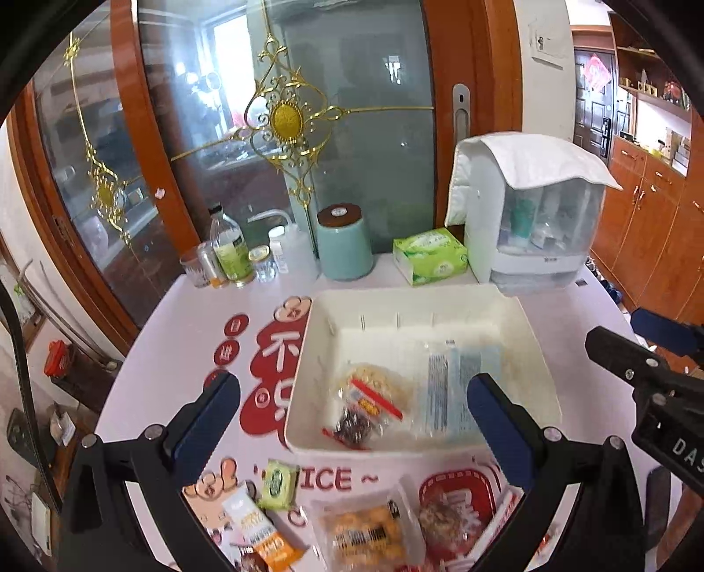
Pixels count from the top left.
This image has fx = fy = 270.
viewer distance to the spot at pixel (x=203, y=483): 27.6 centimetres.
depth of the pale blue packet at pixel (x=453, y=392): 30.5 centimetres.
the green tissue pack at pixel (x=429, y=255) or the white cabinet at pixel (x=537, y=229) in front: The white cabinet.
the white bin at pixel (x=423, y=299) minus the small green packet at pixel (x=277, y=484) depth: 13.5 centimetres.
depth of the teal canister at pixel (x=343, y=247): 50.3 centimetres.
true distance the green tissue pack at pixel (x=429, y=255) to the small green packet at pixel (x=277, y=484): 44.8 centimetres.
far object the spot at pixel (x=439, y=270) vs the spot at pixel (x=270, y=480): The spot at pixel (x=439, y=270).
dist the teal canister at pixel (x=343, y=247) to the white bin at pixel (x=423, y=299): 18.7 centimetres.
